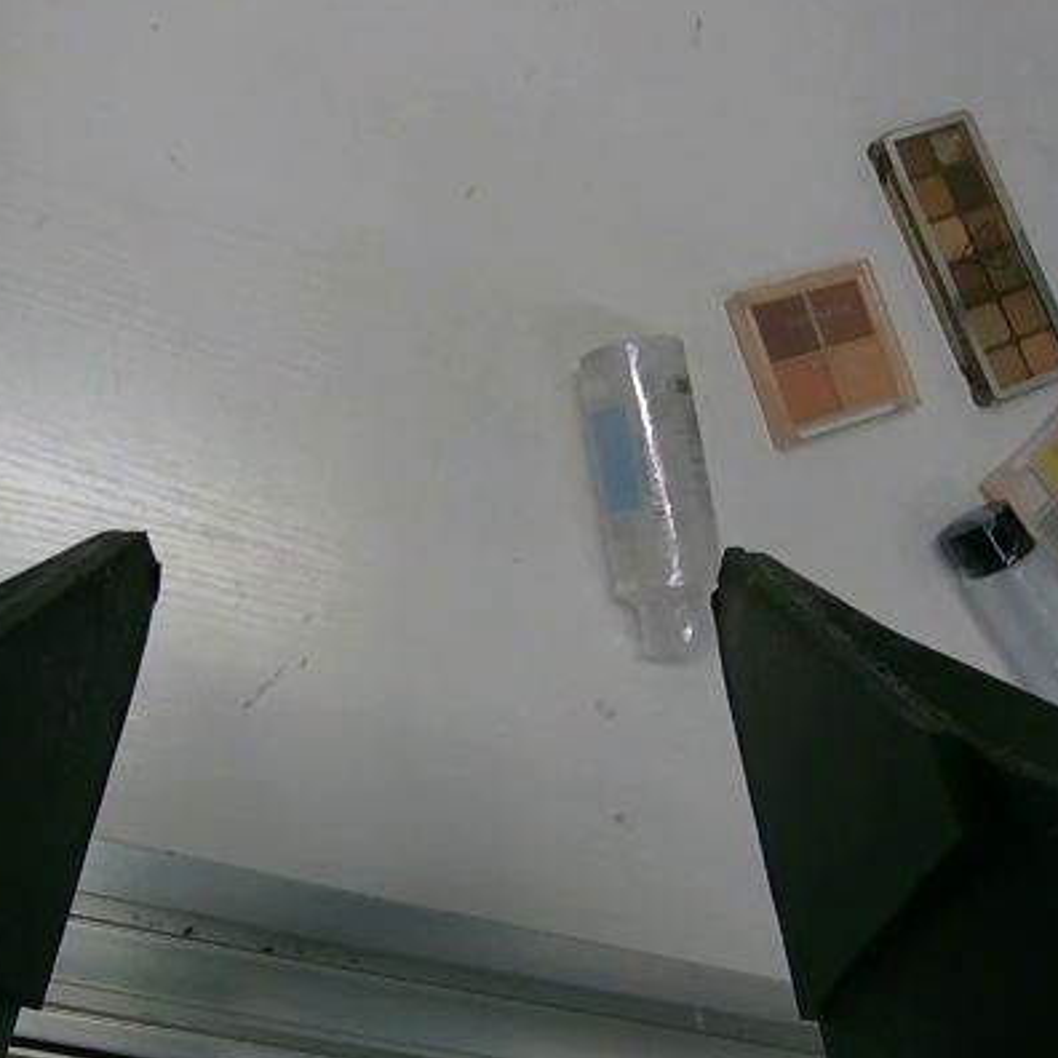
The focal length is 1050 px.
The image puts the long brown eyeshadow palette at pixel 989,292 at a depth of 46.3 cm.
Judging from the image, the long brown eyeshadow palette at pixel 989,292 is about 12.9 cm long.
Edge to edge, the black cap spans 3.0 cm.
